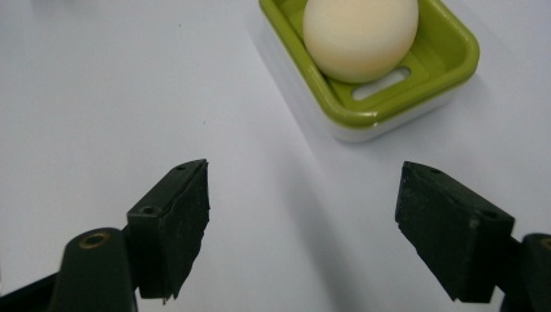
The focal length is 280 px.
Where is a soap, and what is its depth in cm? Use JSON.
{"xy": [360, 35], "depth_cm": 15.4}
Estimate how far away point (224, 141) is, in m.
0.192
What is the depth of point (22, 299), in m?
0.057
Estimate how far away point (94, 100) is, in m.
0.219
